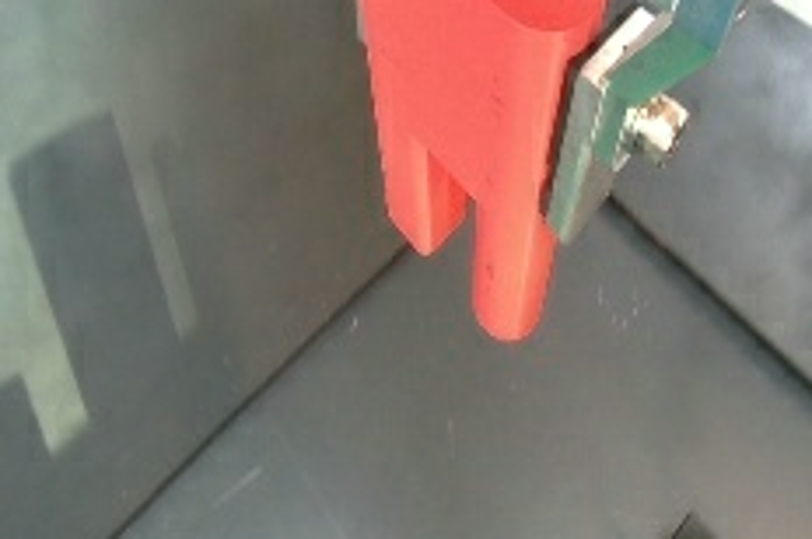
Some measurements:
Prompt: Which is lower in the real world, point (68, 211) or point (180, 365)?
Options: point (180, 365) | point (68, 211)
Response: point (180, 365)

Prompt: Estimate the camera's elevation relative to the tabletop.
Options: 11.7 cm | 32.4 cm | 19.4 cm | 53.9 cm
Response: 32.4 cm

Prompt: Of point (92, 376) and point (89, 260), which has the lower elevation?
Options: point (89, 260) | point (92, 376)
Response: point (92, 376)

